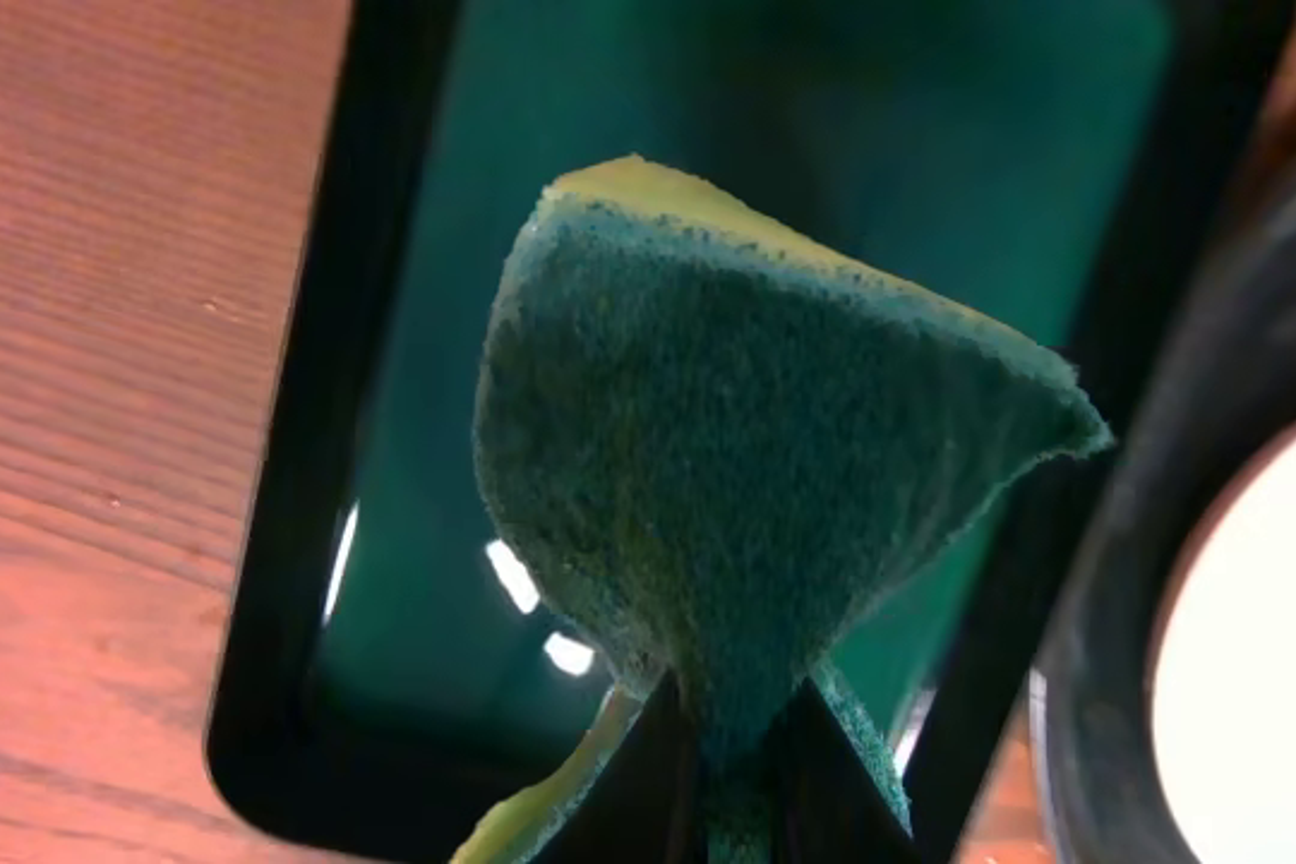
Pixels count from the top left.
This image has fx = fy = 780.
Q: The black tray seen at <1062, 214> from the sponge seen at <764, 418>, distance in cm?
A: It comes to 16.0 cm.
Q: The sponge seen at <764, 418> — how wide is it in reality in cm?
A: It measures about 5.8 cm.
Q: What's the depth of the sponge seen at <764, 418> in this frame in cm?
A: About 7.9 cm.
